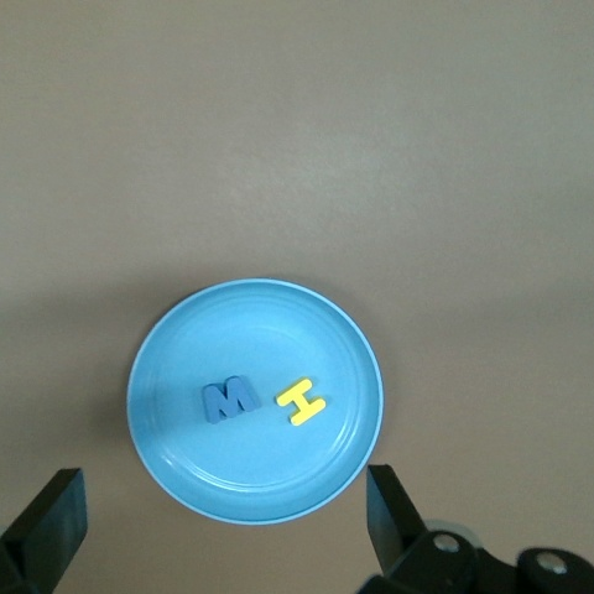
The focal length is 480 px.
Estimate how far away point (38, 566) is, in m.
0.117
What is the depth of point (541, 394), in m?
0.402
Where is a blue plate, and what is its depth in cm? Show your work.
Position in the image: (251, 467)
Edge pixels: (129, 390), (382, 413)
Apparent size = sqrt((382 - 129)^2 + (413 - 390)^2) = 254 px
Real size ≈ 19.6 cm
Distance from the camera = focal length * real size / apparent size = 480 * 19.6 / 254 = 37.0 cm
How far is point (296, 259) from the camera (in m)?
0.379
